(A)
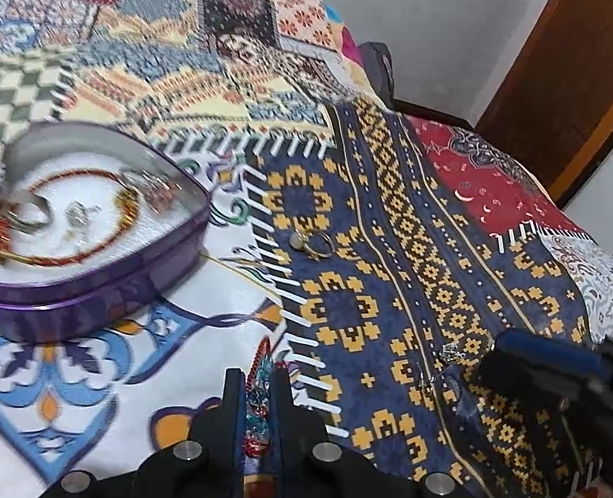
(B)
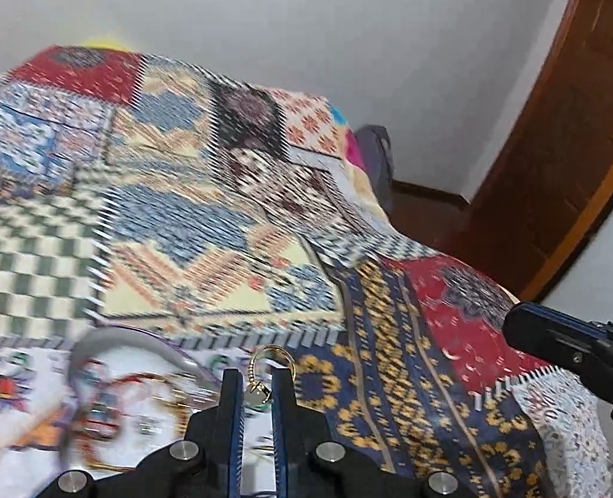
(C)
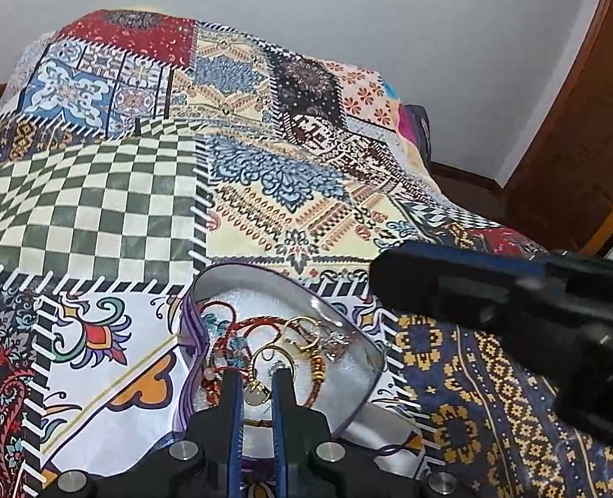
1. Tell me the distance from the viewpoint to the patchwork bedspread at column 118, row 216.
About 19.2 centimeters.
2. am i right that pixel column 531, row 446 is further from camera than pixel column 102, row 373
Yes.
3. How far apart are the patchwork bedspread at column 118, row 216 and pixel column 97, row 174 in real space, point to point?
About 3.5 centimeters.
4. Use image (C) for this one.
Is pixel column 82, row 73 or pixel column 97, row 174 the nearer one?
Pixel column 97, row 174.
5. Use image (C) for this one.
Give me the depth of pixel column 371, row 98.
About 70.0 centimeters.
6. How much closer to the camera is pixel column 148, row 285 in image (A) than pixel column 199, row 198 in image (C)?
9.6 centimeters.
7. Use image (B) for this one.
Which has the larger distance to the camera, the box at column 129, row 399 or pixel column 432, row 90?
Pixel column 432, row 90.
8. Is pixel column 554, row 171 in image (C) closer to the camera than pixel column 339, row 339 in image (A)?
No.
